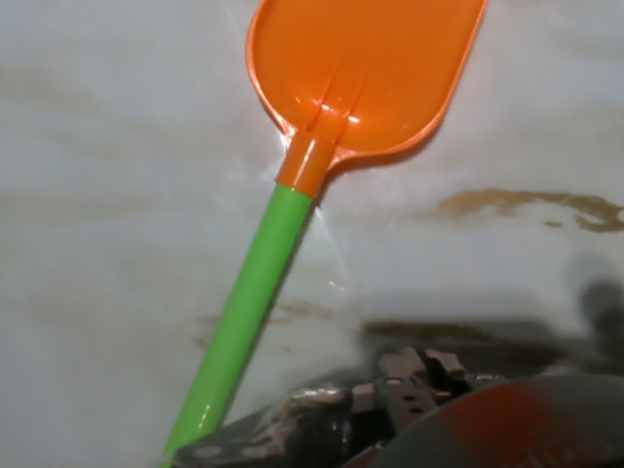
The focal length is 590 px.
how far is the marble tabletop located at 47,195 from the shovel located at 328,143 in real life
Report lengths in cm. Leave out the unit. 15.5
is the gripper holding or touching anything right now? It's at the end of the shovel's handle, but I can't tell whether it's actually gripping it.
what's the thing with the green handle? It's a toy shovel.
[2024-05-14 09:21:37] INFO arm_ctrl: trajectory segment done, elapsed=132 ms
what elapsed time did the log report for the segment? 132 ms
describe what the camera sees A plastic toy shovel lies on a pale marble-patterned surface, with part of the gripper visible at the bottom of the frame.
